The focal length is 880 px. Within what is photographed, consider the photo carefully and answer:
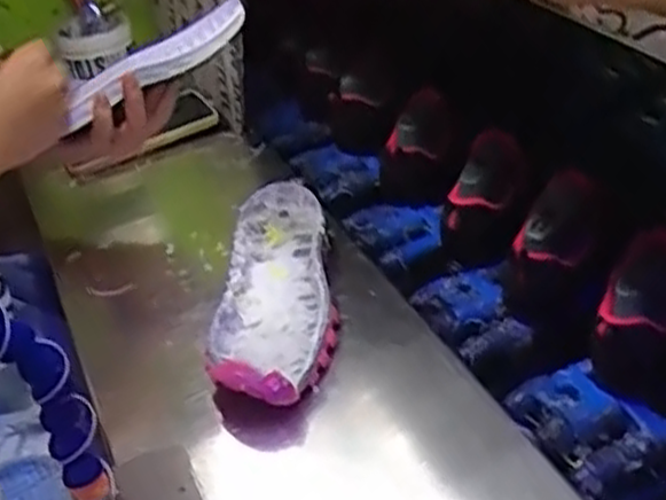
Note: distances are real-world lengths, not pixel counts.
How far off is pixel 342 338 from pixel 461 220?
0.551 ft

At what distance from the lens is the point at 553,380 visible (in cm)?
64.0

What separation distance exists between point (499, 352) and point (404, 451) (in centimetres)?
15.3

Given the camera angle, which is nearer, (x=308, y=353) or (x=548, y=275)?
(x=308, y=353)

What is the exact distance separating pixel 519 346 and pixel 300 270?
188 mm

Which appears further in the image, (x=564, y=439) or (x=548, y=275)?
(x=548, y=275)

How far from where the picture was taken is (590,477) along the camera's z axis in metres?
0.574

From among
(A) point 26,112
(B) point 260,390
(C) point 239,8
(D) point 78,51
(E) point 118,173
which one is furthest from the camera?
(D) point 78,51

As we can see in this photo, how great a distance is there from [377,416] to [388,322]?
7.9cm

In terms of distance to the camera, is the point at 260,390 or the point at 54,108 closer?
the point at 260,390

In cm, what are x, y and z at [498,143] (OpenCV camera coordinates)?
(13.8, -8.9, 73.7)

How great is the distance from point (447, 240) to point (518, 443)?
245 millimetres

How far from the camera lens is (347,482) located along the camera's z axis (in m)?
0.603

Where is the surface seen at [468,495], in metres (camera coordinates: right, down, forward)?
(0.083, 0.151, 0.541)

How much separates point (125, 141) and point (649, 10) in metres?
0.595

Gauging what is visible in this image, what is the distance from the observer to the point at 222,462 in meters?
0.619

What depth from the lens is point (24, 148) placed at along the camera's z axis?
0.705m

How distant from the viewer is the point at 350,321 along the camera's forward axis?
2.201 feet

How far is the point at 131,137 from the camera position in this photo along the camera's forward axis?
0.811 m

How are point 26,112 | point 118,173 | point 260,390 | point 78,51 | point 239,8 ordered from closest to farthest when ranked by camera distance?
point 260,390 < point 26,112 < point 239,8 < point 118,173 < point 78,51

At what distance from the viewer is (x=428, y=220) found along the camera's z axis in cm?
86.5

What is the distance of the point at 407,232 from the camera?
2.708ft

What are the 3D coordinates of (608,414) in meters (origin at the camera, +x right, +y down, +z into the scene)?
(0.191, 0.114, 0.610)
